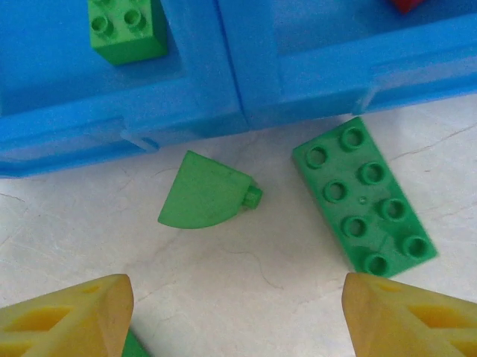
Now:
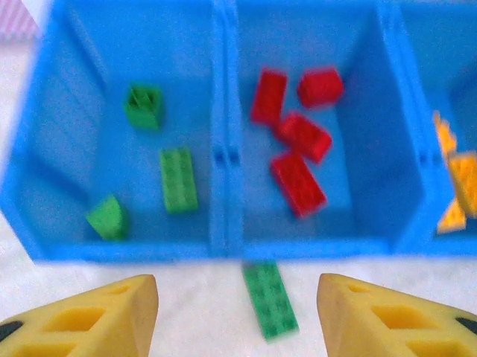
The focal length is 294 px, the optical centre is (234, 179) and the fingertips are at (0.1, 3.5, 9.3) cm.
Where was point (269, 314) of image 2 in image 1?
[361, 228]
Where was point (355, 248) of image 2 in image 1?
out of view
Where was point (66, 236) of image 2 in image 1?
out of view
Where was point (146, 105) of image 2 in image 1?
out of view
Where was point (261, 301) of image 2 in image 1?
[339, 206]
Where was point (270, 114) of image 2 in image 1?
out of view
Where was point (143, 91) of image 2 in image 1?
out of view
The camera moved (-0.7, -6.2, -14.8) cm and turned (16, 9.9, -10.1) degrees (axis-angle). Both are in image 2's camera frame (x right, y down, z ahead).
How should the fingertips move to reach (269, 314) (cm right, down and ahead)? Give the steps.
Same point in image 1: (361, 228)
Lens distortion: small
With the camera's turn undone = (361, 228) rotated by (-16, -9.9, 10.1) degrees = (296, 332)
Shift in x = 296 - 269 = 27 px
Pixels from centre = 296 - 234 = 62 px
Depth = (focal length * move right - pixels from centre * move ahead) / shift = (294 * (-0.7) - 62 * (-14.8)) / 27 = (-205.8 - (-917.6)) / 27 = 711.8 / 27 = 26.4 cm
Right of the camera = (x - centre x) * depth / focal length = (269 - 234) * 26.4 / 294 = 3.1 cm
Down from the camera = (y - centre y) * depth / focal length = (314 - 179) * 26.4 / 294 = 12.1 cm
From the fingertips = (right, down, depth) - fingertips = (3.1, 12.1, 26.4) - (0.1, 3.5, 9.3) = (3.0, 8.6, 17.1) cm
Would the fingertips close on that exact spot? no
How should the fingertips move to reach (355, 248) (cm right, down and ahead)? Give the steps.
Same point in image 1: out of view, so can't triangulate
Estimated depth: about 24.7 cm
Right of the camera = (x - centre x) * depth / focal length = (355 - 234) * 24.7 / 294 = 10.2 cm
Down from the camera = (y - centre y) * depth / focal length = (248 - 179) * 24.7 / 294 = 5.8 cm
From the fingertips = (right, down, depth) - fingertips = (10.2, 5.8, 24.7) - (0.1, 3.5, 9.3) = (10.1, 2.3, 15.4) cm
Would the fingertips close on that exact spot? no
